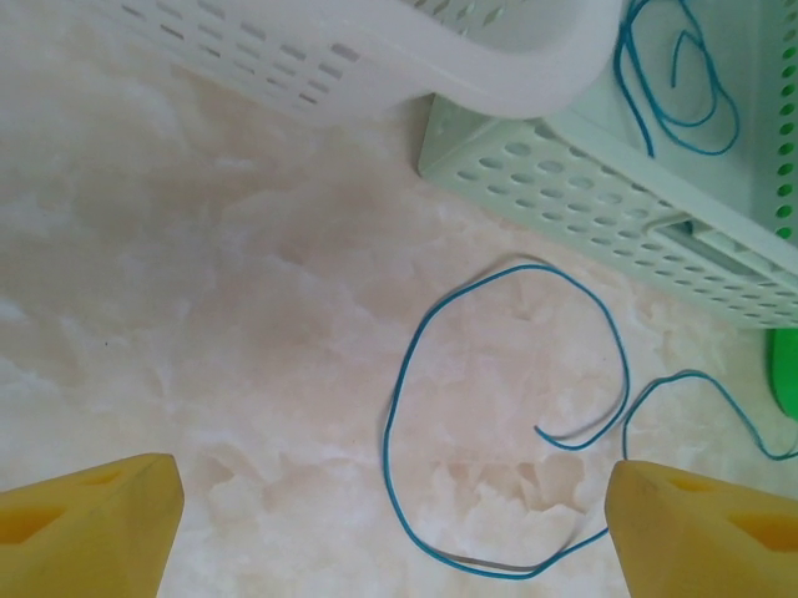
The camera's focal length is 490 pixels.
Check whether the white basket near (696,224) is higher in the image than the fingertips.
yep
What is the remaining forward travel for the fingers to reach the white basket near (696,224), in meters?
0.094
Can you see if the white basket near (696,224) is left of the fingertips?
nope
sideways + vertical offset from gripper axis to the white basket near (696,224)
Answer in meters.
right by 0.104 and up by 0.023
